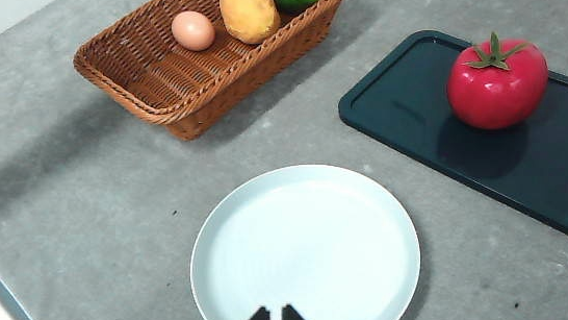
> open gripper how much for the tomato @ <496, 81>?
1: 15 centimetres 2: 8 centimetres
2
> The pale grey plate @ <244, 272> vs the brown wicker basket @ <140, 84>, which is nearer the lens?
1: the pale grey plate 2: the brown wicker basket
1
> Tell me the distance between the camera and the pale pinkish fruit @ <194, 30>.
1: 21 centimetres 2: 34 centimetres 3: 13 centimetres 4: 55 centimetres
4
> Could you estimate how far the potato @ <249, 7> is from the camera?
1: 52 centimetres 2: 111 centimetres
1
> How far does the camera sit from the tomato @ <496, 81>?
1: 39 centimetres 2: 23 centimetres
1
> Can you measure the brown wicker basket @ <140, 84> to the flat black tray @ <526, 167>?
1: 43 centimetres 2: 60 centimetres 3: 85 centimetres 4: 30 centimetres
1
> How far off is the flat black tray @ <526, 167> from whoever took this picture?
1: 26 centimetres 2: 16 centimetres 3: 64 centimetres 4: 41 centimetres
4
